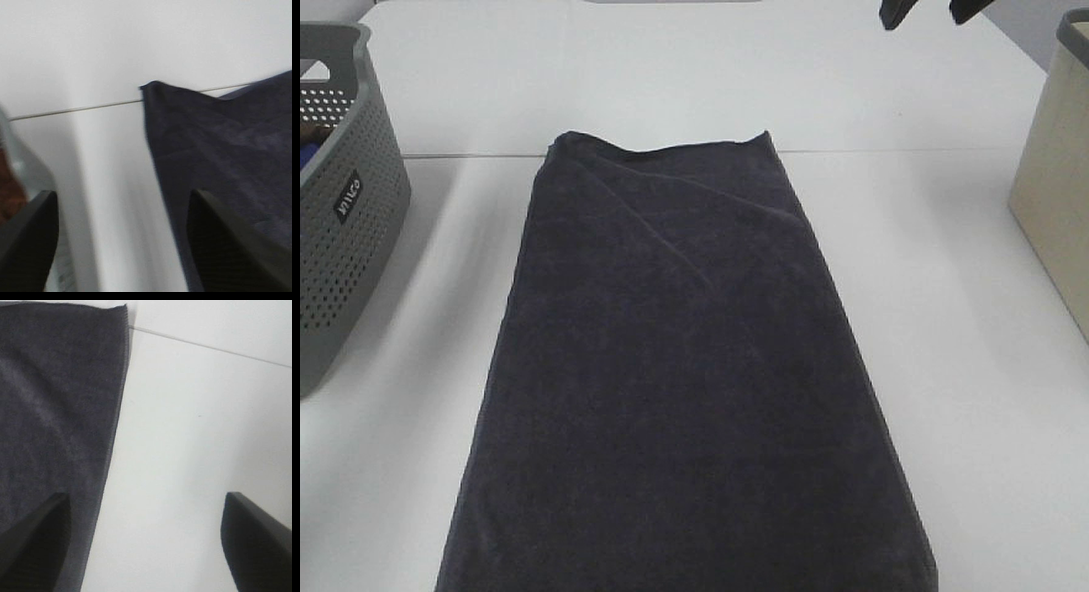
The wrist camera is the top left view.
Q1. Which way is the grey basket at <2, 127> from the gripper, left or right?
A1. Should be left.

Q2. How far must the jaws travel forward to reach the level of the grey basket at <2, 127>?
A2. About 98mm, forward only.

